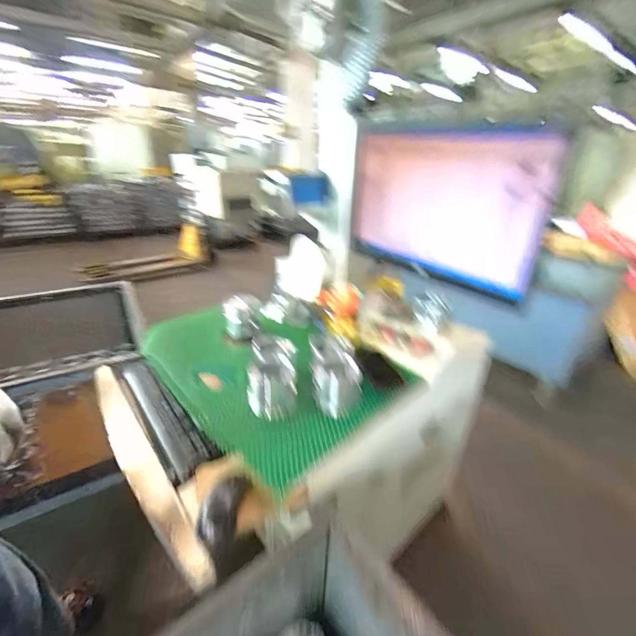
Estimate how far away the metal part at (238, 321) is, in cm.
87.5
